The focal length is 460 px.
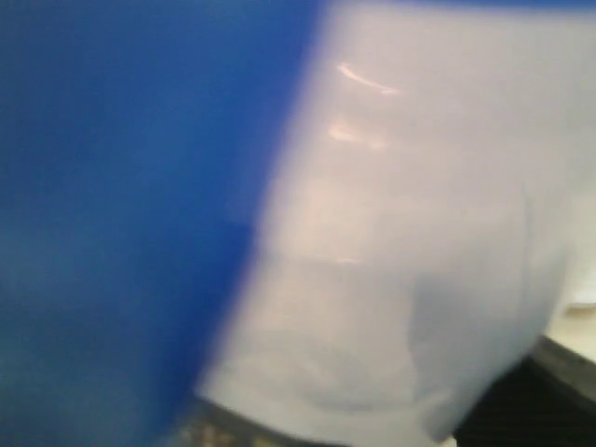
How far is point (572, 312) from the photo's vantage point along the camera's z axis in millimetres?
195
